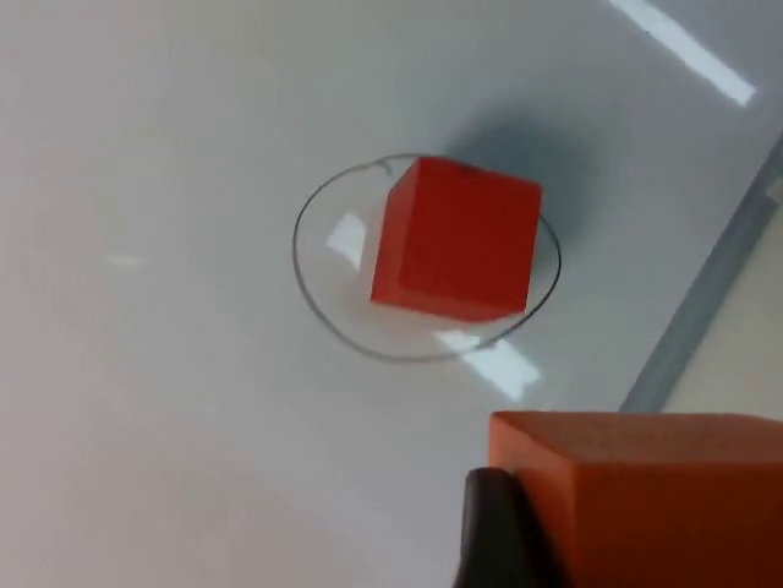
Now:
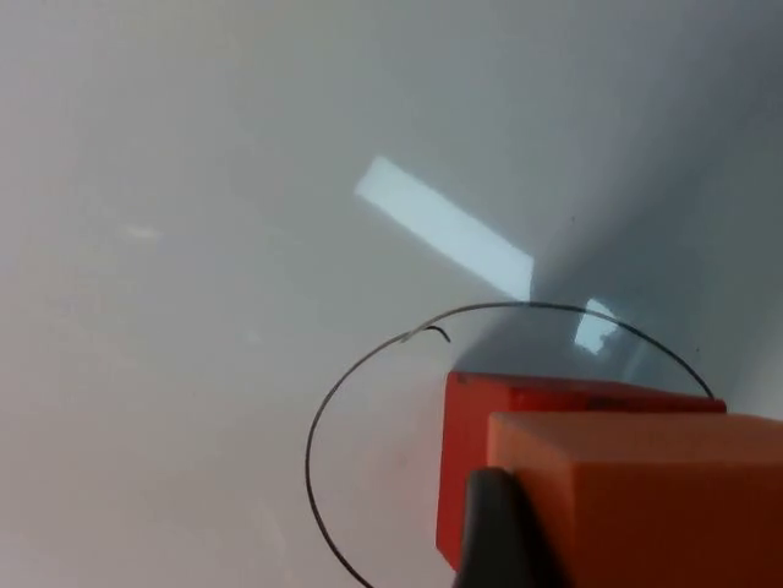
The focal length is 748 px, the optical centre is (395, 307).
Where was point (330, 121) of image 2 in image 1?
[326, 34]
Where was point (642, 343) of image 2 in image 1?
hidden
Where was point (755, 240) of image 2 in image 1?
[589, 141]
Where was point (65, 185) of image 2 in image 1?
[160, 50]
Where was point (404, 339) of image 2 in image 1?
[362, 169]
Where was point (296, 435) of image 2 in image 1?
[288, 219]
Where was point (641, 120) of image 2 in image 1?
[520, 59]
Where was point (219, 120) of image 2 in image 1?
[257, 25]
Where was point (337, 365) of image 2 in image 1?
[317, 180]
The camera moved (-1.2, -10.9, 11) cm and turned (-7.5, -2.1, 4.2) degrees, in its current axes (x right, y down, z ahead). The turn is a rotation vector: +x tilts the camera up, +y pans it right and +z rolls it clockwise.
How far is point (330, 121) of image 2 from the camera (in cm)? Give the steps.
Same point in image 1: (326, 34)
Lens distortion: small
With the camera's turn undone = (326, 34) rotated by (7.5, 2.1, -4.2) degrees = (326, -77)
Parallax in y = -77 - 121 = -198 px
Pixels from centre = -77 - 307 = -384 px
Depth = (focal length * move down - pixels from centre * move ahead) / parallax = (748 * (-10.9) - (-384) * 11) / (-198) = (-8153.2 - (-4224)) / (-198) = -3929.2 / (-198) = 19.8 cm
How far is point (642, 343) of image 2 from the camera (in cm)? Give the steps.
Same point in image 1: hidden, so can't triangulate
Estimated depth ~ 21.8 cm
